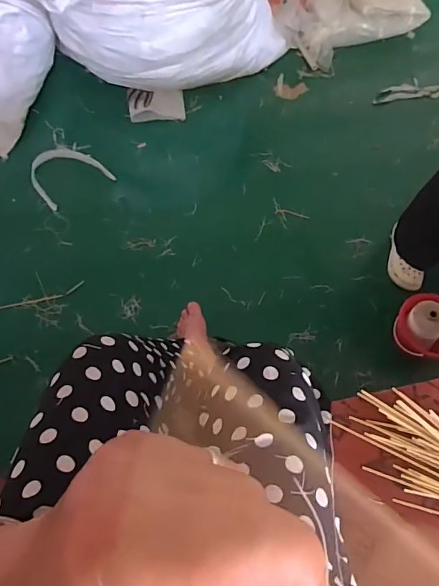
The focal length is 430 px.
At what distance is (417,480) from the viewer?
56.5 centimetres

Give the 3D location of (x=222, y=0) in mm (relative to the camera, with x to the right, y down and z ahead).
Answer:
(10, -933, 1384)

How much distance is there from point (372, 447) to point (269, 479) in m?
0.21

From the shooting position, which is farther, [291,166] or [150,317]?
[291,166]

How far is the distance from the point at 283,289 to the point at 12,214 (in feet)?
3.17

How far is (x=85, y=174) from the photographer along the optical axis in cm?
157.2

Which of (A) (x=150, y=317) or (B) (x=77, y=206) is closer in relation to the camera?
(A) (x=150, y=317)

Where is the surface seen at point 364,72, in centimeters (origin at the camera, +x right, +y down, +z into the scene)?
(62.1, -94.4, 185.4)

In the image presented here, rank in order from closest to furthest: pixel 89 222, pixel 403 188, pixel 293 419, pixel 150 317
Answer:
pixel 293 419, pixel 150 317, pixel 89 222, pixel 403 188

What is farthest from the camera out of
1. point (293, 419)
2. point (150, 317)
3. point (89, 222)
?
point (89, 222)

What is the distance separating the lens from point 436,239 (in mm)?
1387

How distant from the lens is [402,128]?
170.7 cm

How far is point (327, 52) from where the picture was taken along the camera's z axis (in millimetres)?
1789

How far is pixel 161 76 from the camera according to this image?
155.7cm

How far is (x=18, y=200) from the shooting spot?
1526 mm

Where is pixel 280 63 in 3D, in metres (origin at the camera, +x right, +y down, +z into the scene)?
(0.254, -0.950, 1.797)

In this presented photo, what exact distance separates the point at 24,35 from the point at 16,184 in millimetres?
519

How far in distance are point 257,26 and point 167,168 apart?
2.053 feet

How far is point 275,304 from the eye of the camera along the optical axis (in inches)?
55.28

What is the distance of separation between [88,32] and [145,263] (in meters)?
0.80

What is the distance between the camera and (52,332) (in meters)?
1.35

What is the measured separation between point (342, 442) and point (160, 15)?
1372 millimetres
